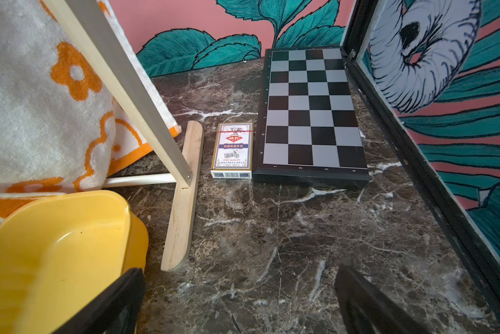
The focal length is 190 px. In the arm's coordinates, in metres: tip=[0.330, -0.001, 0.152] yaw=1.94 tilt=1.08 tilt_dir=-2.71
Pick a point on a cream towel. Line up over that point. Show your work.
Cream towel: at (24, 94)
Where the gripper would land: (252, 297)
Gap right in the image ≈ -0.180 m
Gap up in the image ≈ 0.124 m
Image right, in the arm's axes = (cos(yaw), sin(yaw)) = (cos(1.94), sin(1.94)) = (-0.361, 0.933)
Image up, in the arm's axes = (-sin(yaw), cos(yaw)) = (-0.933, -0.361)
Move = gap right × image right + gap up × image up = -0.180 × (-0.361, 0.933) + 0.124 × (-0.933, -0.361) = (-0.051, -0.213) m
Target = tip + move = (0.330, -0.001) + (-0.051, -0.213) = (0.279, -0.214) m
Length of the move = √((-0.051)² + (-0.213)²) = 0.219 m
Already lined up (within 0.02 m)? 0.219 ≥ 0.02, so no
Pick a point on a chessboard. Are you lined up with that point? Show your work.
Chessboard: at (312, 109)
Where the gripper would land: (252, 297)
Gap right in the image ≈ 0.102 m
Gap up in the image ≈ 0.223 m
Image right, in the arm's axes = (cos(yaw), sin(yaw)) = (cos(1.94), sin(1.94)) = (-0.361, 0.933)
Image up, in the arm's axes = (-sin(yaw), cos(yaw)) = (-0.933, -0.361)
Move = gap right × image right + gap up × image up = 0.102 × (-0.361, 0.933) + 0.223 × (-0.933, -0.361) = (-0.245, 0.015) m
Target = tip + move = (0.330, -0.001) + (-0.245, 0.015) = (0.085, 0.014) m
Length of the move = √((-0.245)² + 0.015²) = 0.245 m
Lined up (within 0.02 m)? 0.245 ≥ 0.02, so no
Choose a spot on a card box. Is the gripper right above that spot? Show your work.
Card box: at (232, 149)
Where the gripper would land: (252, 297)
Gap right in the image ≈ -0.023 m
Gap up in the image ≈ 0.172 m
Image right, in the arm's axes = (cos(yaw), sin(yaw)) = (cos(1.94), sin(1.94)) = (-0.361, 0.933)
Image up, in the arm's axes = (-sin(yaw), cos(yaw)) = (-0.933, -0.361)
Move = gap right × image right + gap up × image up = -0.023 × (-0.361, 0.933) + 0.172 × (-0.933, -0.361) = (-0.152, -0.084) m
Target = tip + move = (0.330, -0.001) + (-0.152, -0.084) = (0.178, -0.085) m
Length of the move = √((-0.152)² + (-0.084)²) = 0.174 m
Lined up (within 0.02 m)? 0.174 ≥ 0.02, so no
